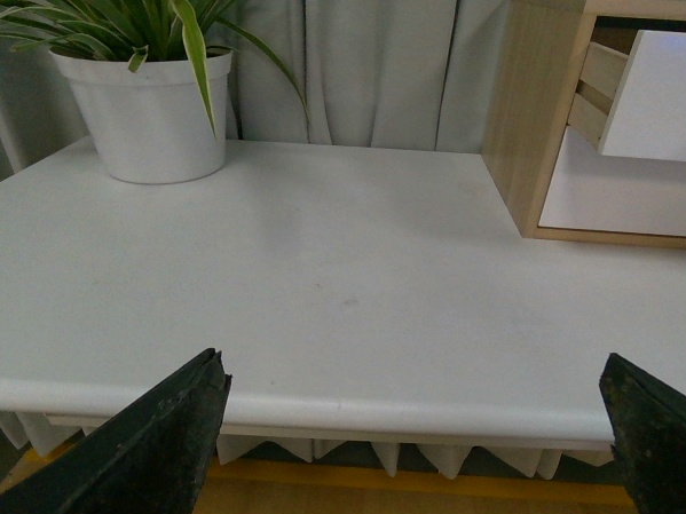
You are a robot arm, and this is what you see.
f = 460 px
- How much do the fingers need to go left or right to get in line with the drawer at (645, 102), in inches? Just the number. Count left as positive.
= -7.1
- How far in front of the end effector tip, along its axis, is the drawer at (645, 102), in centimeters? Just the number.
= 24.6
